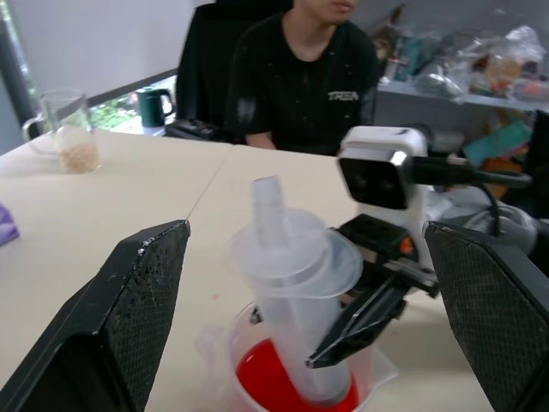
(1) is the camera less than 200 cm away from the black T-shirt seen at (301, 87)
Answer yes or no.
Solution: Yes.
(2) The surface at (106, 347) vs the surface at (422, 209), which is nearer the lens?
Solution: The surface at (106, 347).
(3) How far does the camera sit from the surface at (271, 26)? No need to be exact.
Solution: About 88 cm.
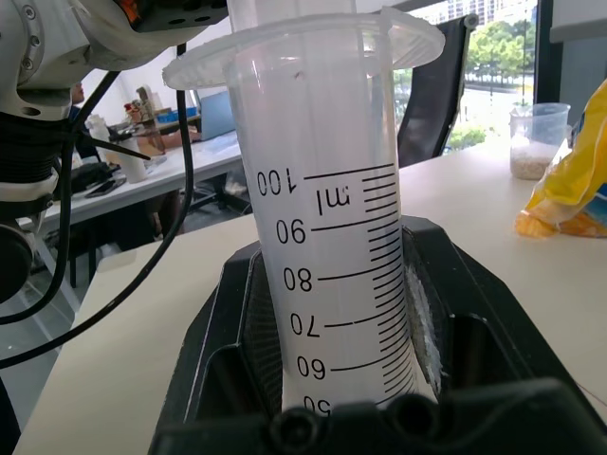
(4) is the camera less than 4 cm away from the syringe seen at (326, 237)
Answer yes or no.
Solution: No.
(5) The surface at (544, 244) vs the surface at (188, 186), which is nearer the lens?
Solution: The surface at (188, 186).
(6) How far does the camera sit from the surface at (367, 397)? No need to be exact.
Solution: About 8 cm.
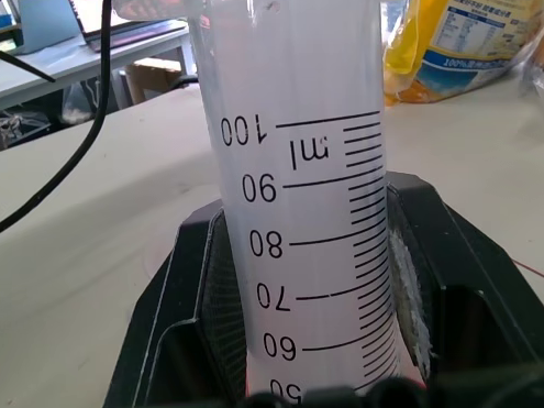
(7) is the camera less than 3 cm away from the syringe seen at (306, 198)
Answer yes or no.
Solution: No.
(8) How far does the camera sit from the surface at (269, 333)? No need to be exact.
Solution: About 8 cm.
